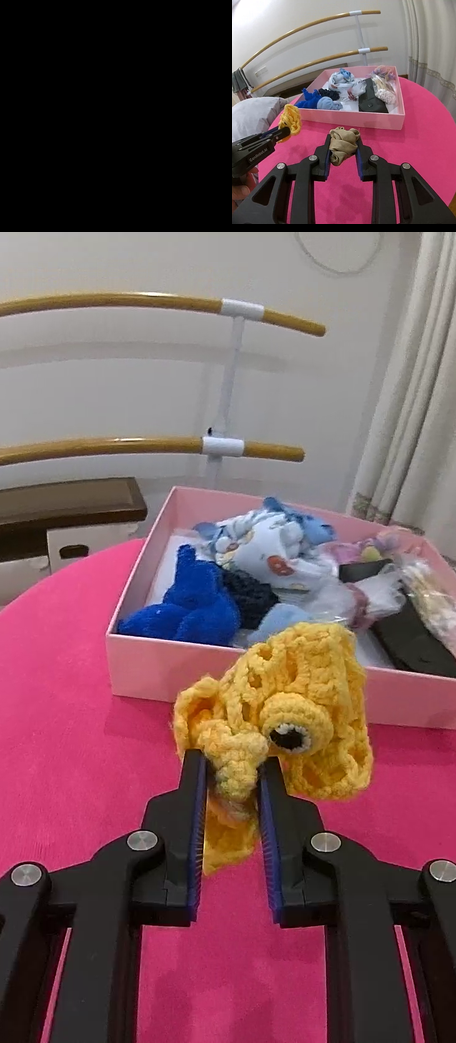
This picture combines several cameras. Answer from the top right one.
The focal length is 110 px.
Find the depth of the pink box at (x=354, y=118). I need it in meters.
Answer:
The pink box at (x=354, y=118) has a depth from the camera of 0.223 meters.
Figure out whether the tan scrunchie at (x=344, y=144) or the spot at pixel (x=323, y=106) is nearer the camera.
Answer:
Looking at the spot at pixel (x=323, y=106) and the tan scrunchie at (x=344, y=144), the camera sits closer to the tan scrunchie at (x=344, y=144).
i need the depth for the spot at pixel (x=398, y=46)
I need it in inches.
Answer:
The spot at pixel (x=398, y=46) has a depth from the camera of 47.2 inches.
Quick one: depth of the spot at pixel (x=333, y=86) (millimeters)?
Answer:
The spot at pixel (x=333, y=86) has a depth from the camera of 310 millimeters.
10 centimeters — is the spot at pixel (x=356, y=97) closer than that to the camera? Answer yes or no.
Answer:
no
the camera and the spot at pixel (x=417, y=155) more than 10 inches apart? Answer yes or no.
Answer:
no
